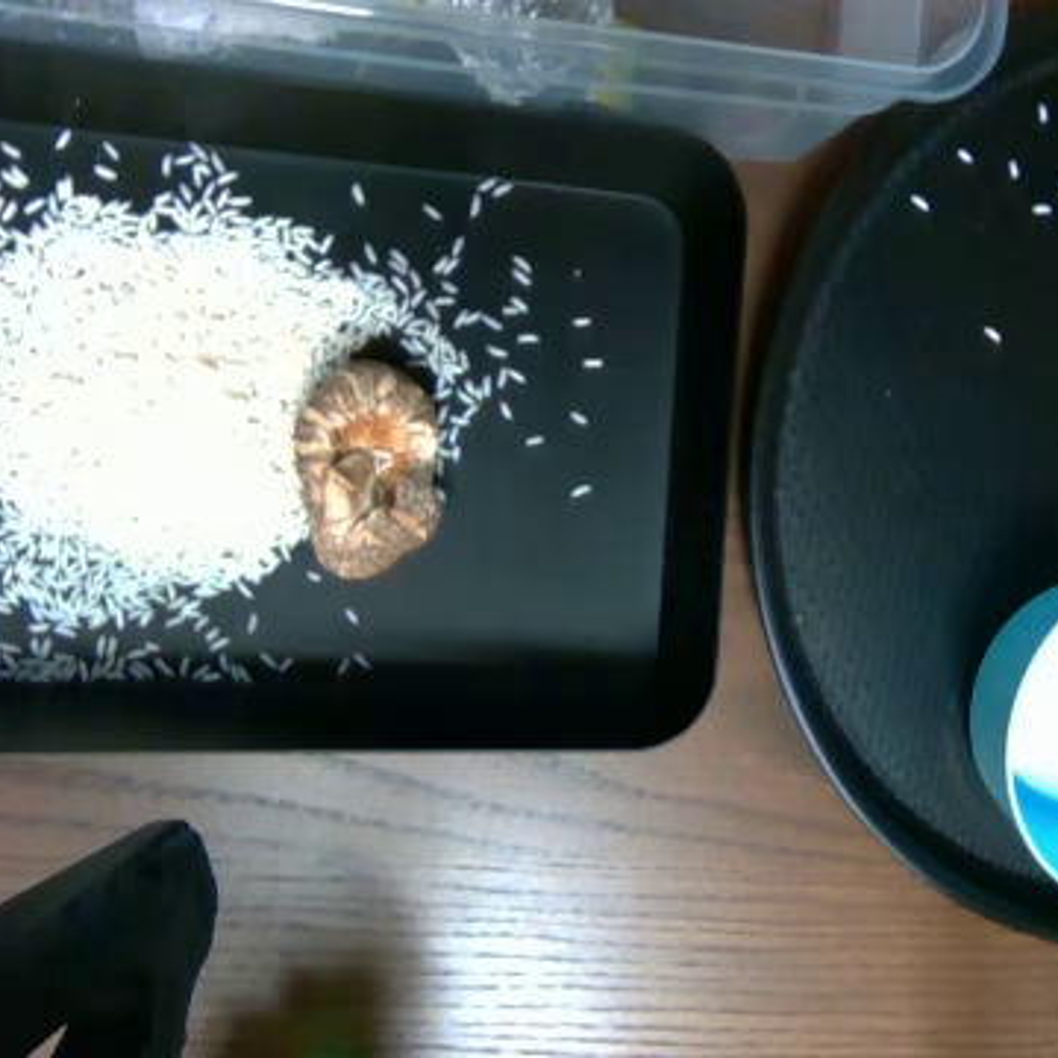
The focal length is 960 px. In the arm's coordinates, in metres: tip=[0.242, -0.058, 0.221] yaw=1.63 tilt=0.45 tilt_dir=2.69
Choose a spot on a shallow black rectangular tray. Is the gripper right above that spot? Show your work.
Shallow black rectangular tray: pixel (542, 627)
Going straight down, the gripper lands at: (500, 584)
Gap right in the image ≈ 0.014 m
Gap up in the image ≈ -0.016 m
Image right, in the arm's axes = (cos(yaw), sin(yaw)) = (cos(1.63), sin(1.63)) = (-0.059, 0.998)
Image up, in the arm's axes = (-sin(yaw), cos(yaw)) = (-0.998, -0.059)
Move = gap right * image right + gap up * image up = 0.014 * (-0.059, 0.998) + (-0.016) * (-0.998, -0.059) = (0.015, 0.015) m
Goal = tip + move = (0.242, -0.058) + (0.015, 0.015) = (0.257, -0.043) m
Length of the move = sqrt(0.015^2 + 0.015^2) = 0.021 m
Lined up (within 0.02 m)? 0.021 >= 0.02, so no
